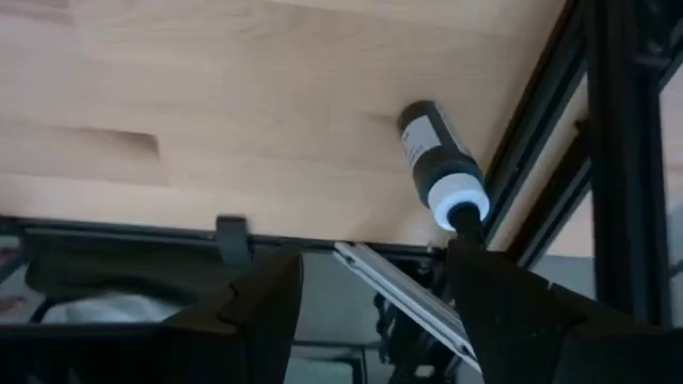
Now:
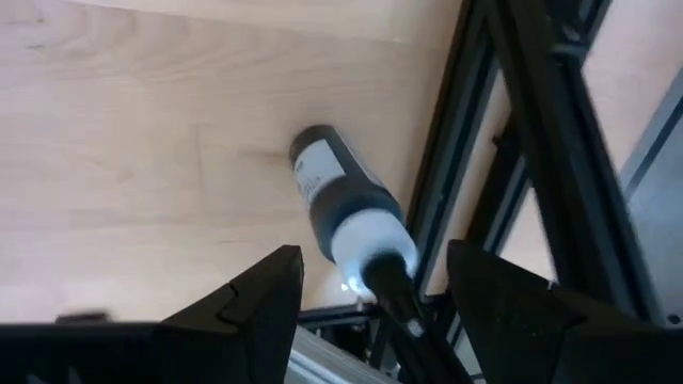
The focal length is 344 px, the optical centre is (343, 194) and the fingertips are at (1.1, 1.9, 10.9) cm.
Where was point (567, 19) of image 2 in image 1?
[653, 32]
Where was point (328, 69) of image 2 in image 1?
[439, 55]
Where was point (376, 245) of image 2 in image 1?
[459, 199]
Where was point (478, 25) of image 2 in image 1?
[577, 23]
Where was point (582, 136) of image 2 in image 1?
[642, 136]
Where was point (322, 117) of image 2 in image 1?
[428, 94]
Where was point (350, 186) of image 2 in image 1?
[444, 154]
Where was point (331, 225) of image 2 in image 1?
[428, 182]
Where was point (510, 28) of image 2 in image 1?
[603, 35]
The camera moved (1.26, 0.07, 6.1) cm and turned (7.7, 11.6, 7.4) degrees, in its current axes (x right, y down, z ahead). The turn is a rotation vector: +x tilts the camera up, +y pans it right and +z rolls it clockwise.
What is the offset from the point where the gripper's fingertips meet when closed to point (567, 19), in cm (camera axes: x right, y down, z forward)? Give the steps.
Same point in image 1: (653, 32)
Lens distortion: small
Without the rotation = (653, 32) rotated by (-7.7, -11.6, -7.4) degrees = (518, 75)
Shift in y = 75 − 19 = 56 px
Pixels from centre = 75 − 194 = -119 px
Depth = (focal length × move down − pixels from centre × move ahead) / shift = (344 × 0.07 − (-119) × 6.1) / 56 = (24.08 − (-725.9)) / 56 = 749.98 / 56 = 13.4 cm
Right of the camera = (x − centre x) × depth / focal length = (567 − 343) × 13.4 / 344 = 8.7 cm
Down from the camera = (y − centre y) × depth / focal length = (19 − 194) × 13.4 / 344 = -6.8 cm
From the fingertips = (right, down, depth) − fingertips = (8.7, -6.8, 13.4) − (1.1, 1.9, 10.9) = (7.6, -8.7, 2.5) cm
Between the fingers? no
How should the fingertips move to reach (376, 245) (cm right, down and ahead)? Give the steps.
Same point in image 1: (459, 199)
Lens distortion: small, but the parallax is too slight for a reliable depth
Estimated depth ≈ 13.2 cm
Right of the camera = (x − centre x) × depth / focal length = (376 − 343) × 13.2 / 344 = 1.3 cm
Down from the camera = (y − centre y) × depth / focal length = (245 − 194) × 13.2 / 344 = 2.0 cm
From the fingertips = (right, down, depth) − fingertips = (1.3, 2.0, 13.2) − (1.1, 1.9, 10.9) = (0.2, 0.1, 2.3) cm
Between the fingers? no
